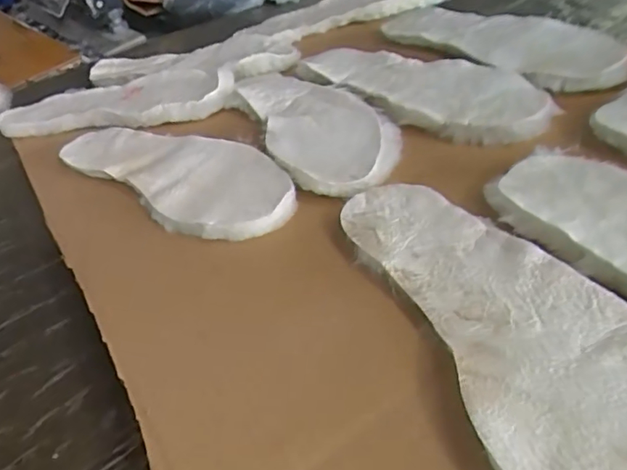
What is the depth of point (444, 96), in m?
0.486
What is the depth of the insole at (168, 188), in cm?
47.2
